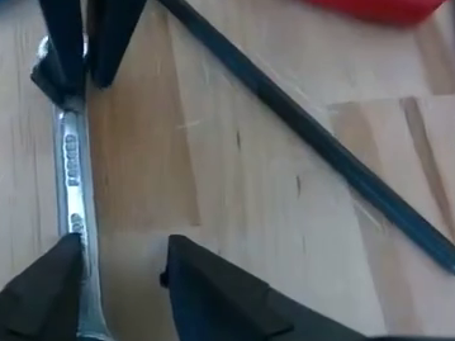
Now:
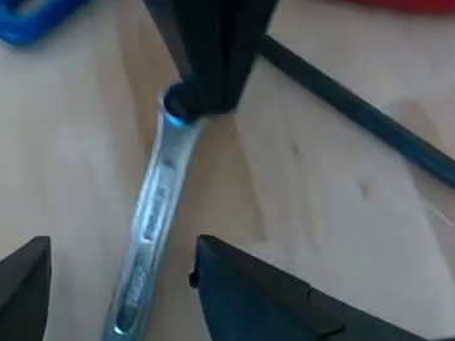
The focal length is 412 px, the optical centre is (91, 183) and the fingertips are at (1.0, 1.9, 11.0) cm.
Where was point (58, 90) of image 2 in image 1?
[6, 54]
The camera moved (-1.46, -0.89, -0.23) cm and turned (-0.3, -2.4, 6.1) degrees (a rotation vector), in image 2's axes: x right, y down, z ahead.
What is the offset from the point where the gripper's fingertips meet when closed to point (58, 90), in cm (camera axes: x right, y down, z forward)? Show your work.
Same point in image 1: (6, 54)
Lens distortion: small
Corrected for the turn = (6, 54) rotated by (0.3, 2.4, -6.1) degrees = (10, 62)
Parallax in x = 10 - 58 = -48 px
Pixels from centre = 10 - 91 = -81 px
Depth = (focal length * move right - pixels from centre * move ahead) / parallax = (412 * (-1.46) - (-81) * (-0.23)) / (-48) = (-601.52 - 18.63) / (-48) = -620.15 / (-48) = 12.9 cm
Right of the camera = (x - centre x) * depth / focal length = (58 - 91) * 12.9 / 412 = -1.0 cm
Down from the camera = (y - centre y) * depth / focal length = (90 - 183) * 12.9 / 412 = -2.9 cm
Offset = (right, down, depth) - fingertips = (-1.0, -2.9, 12.9) - (1.0, 1.9, 11.0) = (-2.0, -4.8, 1.9) cm
Between the fingers? no
